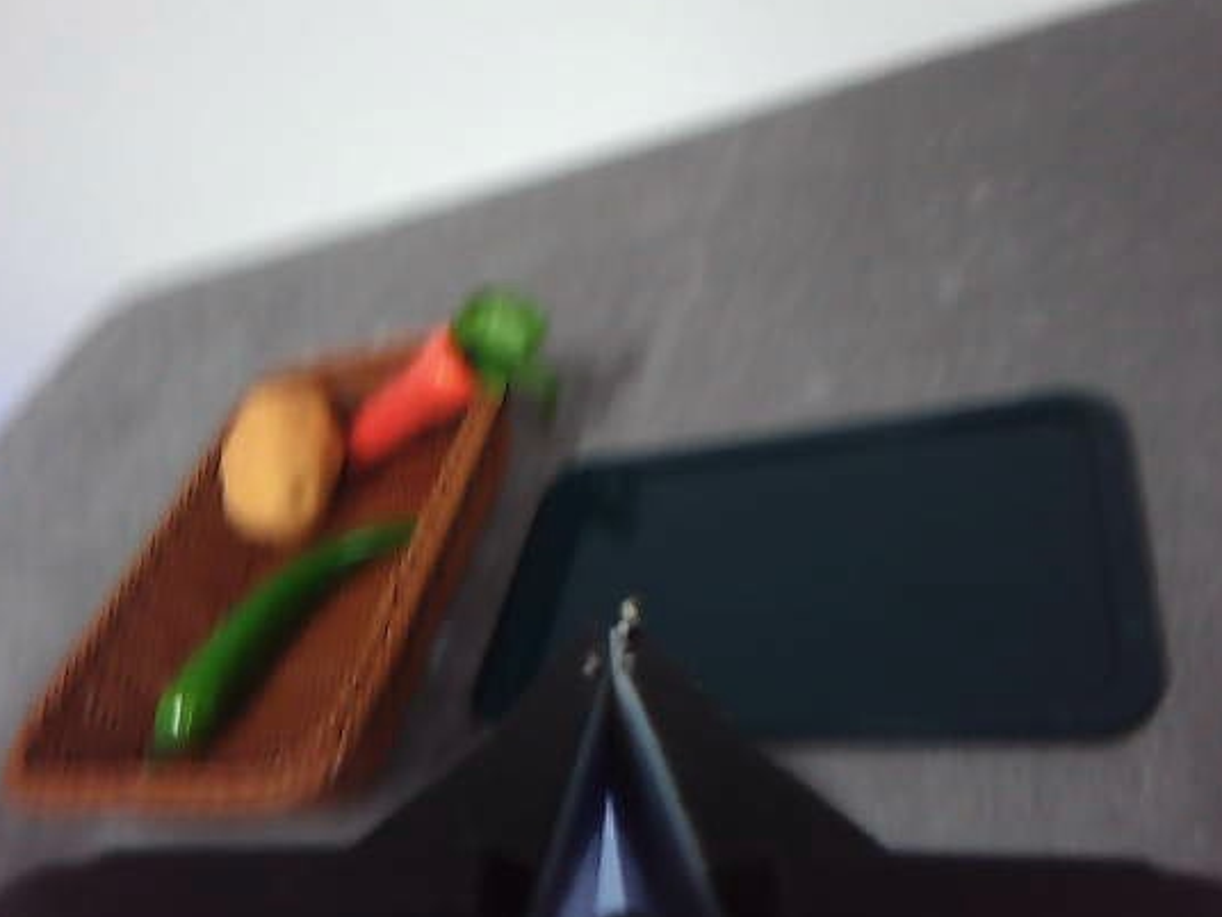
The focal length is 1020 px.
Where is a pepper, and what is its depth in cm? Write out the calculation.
Pixel: (220, 674)
Endpoints: (153, 740), (367, 526)
Size in the image = sqrt((367 - 153)**2 + (740 - 526)**2) = 303 px
Physical size ~ 14.3 cm
Depth = focal length * physical size / size in the image = 1020 * 14.3 / 303 = 48.1 cm
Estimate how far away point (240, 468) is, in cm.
55.1
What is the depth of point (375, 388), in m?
0.59
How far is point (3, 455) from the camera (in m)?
0.88
